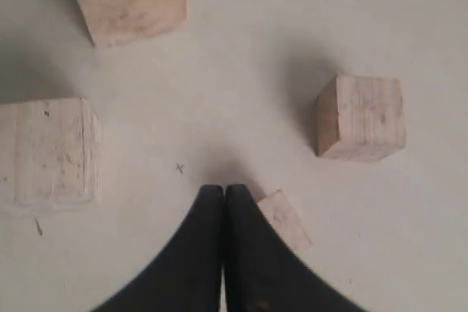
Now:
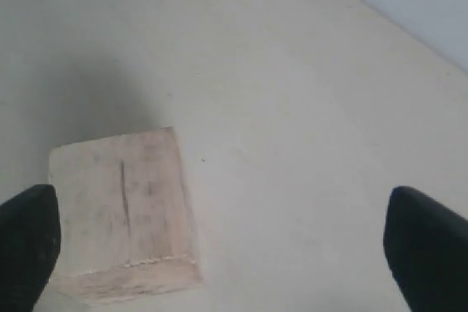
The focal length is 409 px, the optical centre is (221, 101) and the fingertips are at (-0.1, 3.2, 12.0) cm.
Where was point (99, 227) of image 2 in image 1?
out of view
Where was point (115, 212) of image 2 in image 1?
out of view
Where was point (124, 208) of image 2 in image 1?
out of view
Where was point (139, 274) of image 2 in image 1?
out of view
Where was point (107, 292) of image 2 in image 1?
[116, 21]
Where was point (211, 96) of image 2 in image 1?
out of view
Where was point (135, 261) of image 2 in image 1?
out of view
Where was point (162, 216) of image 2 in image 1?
out of view
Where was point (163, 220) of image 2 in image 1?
out of view
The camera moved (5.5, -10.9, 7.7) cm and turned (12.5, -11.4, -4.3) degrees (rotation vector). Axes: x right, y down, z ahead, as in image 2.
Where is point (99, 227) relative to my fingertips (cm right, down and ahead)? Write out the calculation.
Same point in image 1: out of view, so can't triangulate
Depth by eye ≈ 22.4 cm
Right of the camera = (x - centre x) * depth / focal length = (99 - 221) * 22.4 / 409 = -6.7 cm
Down from the camera = (y - centre y) * depth / focal length = (227 - 101) * 22.4 / 409 = 6.9 cm
From the fingertips = (right, down, depth) - fingertips = (-6.7, 6.9, 22.4) - (-0.1, 3.2, 12.0) = (-6.6, 3.7, 10.4) cm
If I closed now, would that point be between the fingertips? no
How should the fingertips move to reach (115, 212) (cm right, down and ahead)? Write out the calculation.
Same point in image 1: out of view, so can't triangulate
Depth by eye ≈ 22.8 cm
Right of the camera = (x - centre x) * depth / focal length = (115 - 221) * 22.8 / 409 = -5.9 cm
Down from the camera = (y - centre y) * depth / focal length = (212 - 101) * 22.8 / 409 = 6.2 cm
From the fingertips = (right, down, depth) - fingertips = (-5.9, 6.2, 22.8) - (-0.1, 3.2, 12.0) = (-5.8, 3.0, 10.8) cm
If I closed now, would that point be between the fingertips? no
